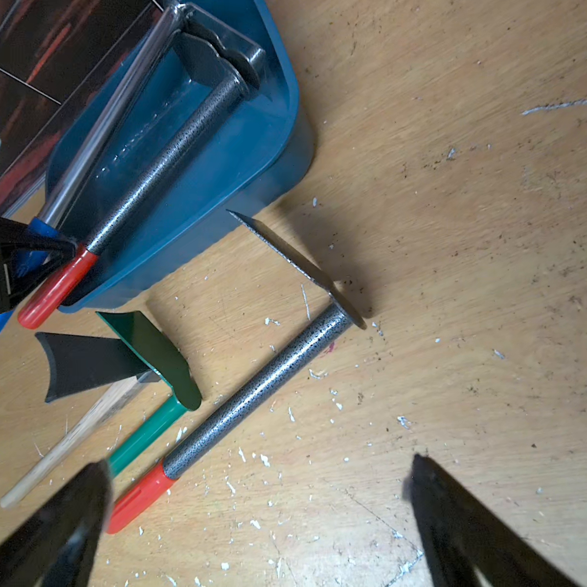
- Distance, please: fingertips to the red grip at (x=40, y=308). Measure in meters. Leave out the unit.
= 0.355
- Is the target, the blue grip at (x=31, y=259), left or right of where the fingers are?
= left
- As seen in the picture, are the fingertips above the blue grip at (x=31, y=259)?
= no
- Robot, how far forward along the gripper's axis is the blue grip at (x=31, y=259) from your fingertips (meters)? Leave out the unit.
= 0.220
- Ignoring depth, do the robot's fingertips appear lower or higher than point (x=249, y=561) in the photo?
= higher
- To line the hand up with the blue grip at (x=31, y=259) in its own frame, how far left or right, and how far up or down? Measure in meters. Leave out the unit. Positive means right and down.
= [-0.206, 0.024]
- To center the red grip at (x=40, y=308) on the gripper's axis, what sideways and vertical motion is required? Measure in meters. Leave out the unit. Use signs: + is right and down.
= [-0.234, 0.090]
